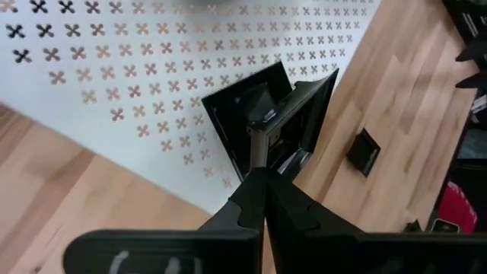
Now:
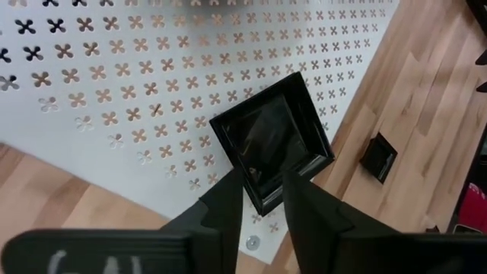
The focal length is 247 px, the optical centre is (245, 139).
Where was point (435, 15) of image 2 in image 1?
[418, 20]
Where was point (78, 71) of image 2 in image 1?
[85, 50]
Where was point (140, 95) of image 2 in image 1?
[140, 74]
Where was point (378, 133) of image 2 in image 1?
[363, 129]
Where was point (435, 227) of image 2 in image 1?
[416, 221]
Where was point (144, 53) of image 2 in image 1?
[146, 37]
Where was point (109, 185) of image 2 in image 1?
[110, 155]
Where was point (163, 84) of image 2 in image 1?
[162, 65]
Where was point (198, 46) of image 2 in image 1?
[194, 32]
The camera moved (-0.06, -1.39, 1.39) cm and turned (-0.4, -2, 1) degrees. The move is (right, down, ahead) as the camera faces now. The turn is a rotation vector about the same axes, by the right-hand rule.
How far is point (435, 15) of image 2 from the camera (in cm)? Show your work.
Match in image 1: (418, 20)
Lens distortion: small
With the camera's turn undone = (418, 20) rotated by (0.4, 2, -1) degrees = (430, 12)
Disparity in x = 430 - 435 = -5 px, too small to triangulate
Depth by eye ~ 47.2 cm
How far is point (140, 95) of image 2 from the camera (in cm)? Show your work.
Match in image 1: (140, 74)
Lens distortion: small
With the camera's turn undone = (140, 74) rotated by (0.4, 2, -1) degrees = (149, 75)
Disparity in y = 75 - 95 = -20 px
Pixels from centre = 75 - 139 = -64 px
Depth = (focal length * move down - pixels from centre * move ahead) / disparity = (247 * (-1.39) - (-64) * 1.39) / (-20) = (-343.33 - (-88.96)) / (-20) = -254.37 / (-20) = 12.7 cm
